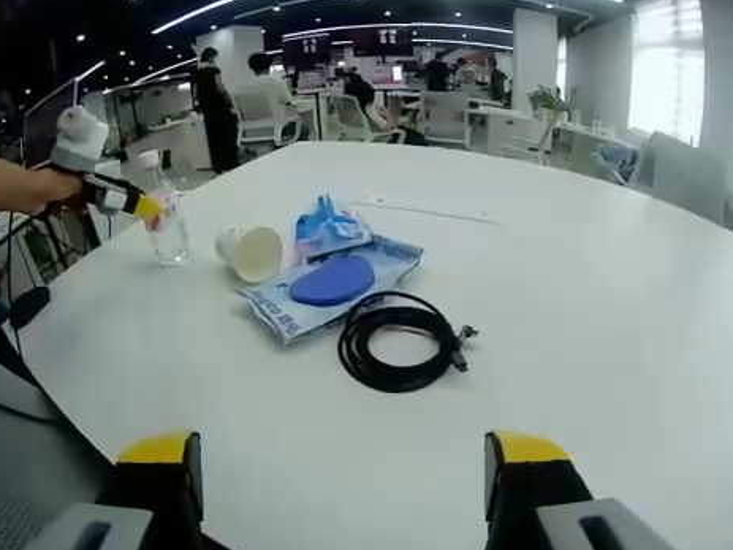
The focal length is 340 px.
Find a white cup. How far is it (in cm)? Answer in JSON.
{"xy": [252, 251], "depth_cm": 39.8}
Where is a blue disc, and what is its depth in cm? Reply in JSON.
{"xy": [341, 279], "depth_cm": 38.8}
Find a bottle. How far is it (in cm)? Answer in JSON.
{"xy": [168, 232], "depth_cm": 44.1}
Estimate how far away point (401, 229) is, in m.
0.525
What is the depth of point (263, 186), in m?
0.762
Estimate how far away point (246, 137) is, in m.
2.899
